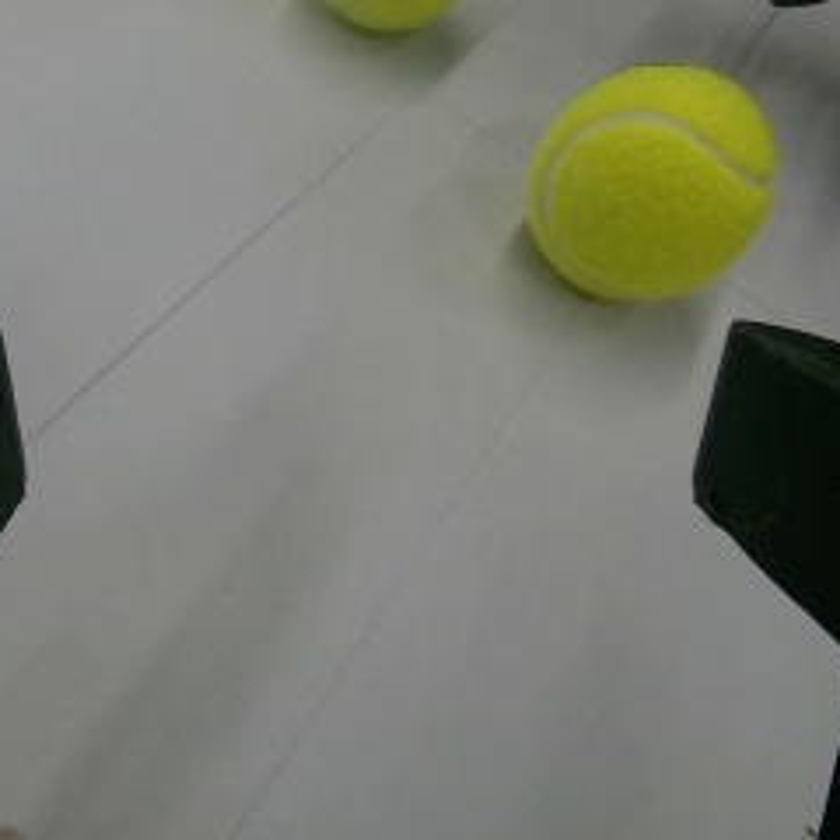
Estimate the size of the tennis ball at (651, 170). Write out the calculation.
Actual size ≈ 6.2 cm
Opposite edges: (651, 68), (651, 299)
Apparent size = 299 − 68 = 231 px
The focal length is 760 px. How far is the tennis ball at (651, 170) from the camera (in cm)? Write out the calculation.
Distance = focal length × actual size / apparent size = 760 × 6.2 / 231 = 20.4 cm
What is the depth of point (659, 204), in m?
0.196
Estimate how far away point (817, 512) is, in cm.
7.8
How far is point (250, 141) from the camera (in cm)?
24.9
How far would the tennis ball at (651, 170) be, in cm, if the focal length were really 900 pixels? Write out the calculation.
Distance = focal length × actual size / apparent size = 900 × 6.2 / 231 = 24.2 cm
